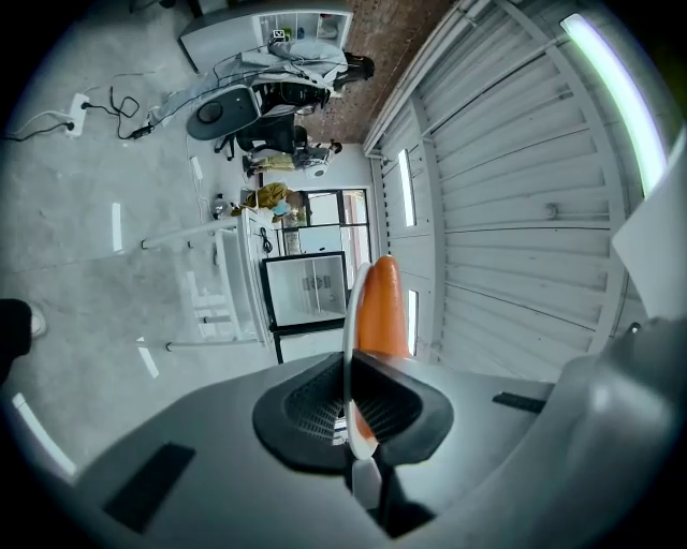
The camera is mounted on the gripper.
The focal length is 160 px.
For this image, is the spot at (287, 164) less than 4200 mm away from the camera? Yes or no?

yes

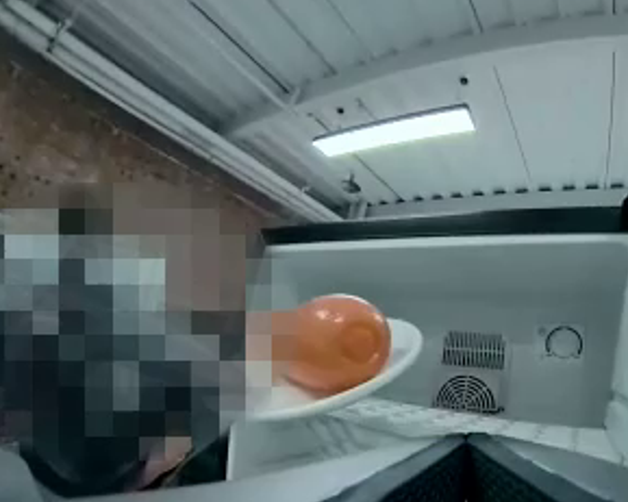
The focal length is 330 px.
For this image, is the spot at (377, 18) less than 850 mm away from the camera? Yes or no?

no

